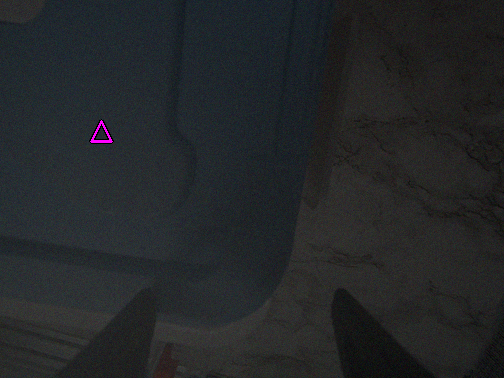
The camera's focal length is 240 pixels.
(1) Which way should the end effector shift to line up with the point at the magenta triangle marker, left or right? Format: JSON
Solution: {"result": "left"}
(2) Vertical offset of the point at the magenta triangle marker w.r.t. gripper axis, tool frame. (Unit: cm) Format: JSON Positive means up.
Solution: {"up_cm": 6}
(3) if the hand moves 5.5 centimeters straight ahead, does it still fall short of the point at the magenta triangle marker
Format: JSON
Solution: {"result": false}
